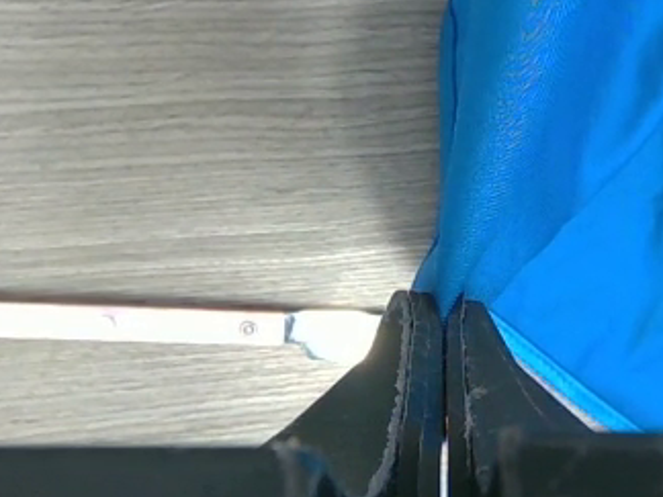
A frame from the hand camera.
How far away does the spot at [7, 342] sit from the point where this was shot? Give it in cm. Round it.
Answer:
29 cm
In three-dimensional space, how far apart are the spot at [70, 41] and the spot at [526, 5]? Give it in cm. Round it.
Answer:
15 cm
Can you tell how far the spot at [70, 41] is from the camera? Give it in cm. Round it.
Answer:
26 cm
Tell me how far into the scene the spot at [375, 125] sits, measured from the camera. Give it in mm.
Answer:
277 mm
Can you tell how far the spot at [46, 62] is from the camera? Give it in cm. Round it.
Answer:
27 cm
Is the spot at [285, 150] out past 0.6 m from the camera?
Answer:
no
